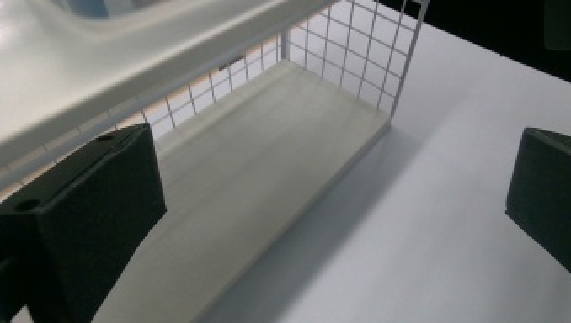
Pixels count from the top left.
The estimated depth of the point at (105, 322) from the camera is 0.253 meters.
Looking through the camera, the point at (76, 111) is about 0.114 meters away.
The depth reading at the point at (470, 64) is 0.461 meters.
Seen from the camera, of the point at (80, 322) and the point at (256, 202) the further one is the point at (256, 202).
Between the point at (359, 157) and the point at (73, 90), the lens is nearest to the point at (73, 90).
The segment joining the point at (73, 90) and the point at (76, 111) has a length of 0.007 meters.
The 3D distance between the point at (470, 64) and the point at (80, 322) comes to 0.509 meters.
